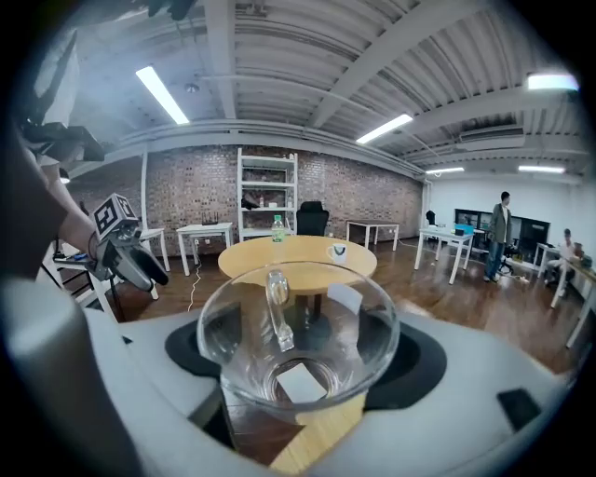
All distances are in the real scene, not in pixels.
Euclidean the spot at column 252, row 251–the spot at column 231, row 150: 2.64 metres
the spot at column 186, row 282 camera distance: 1.69 metres
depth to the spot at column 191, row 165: 2.29 metres
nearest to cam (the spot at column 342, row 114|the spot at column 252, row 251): the spot at column 252, row 251
